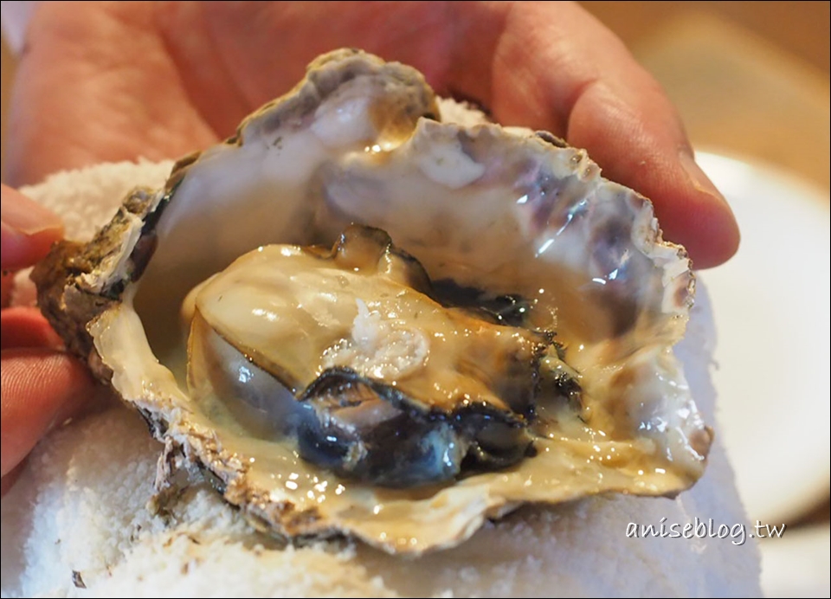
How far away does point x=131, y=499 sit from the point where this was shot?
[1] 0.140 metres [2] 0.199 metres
2
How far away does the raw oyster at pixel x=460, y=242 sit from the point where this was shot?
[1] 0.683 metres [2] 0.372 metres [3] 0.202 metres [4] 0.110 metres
3
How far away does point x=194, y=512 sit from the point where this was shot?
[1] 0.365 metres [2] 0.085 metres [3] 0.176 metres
3
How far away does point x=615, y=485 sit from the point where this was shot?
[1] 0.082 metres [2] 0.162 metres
2
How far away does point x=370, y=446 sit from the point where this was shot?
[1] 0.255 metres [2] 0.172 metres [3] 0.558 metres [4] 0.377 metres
2
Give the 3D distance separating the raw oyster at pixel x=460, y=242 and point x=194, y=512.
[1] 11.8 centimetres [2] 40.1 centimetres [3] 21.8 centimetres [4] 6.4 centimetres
4
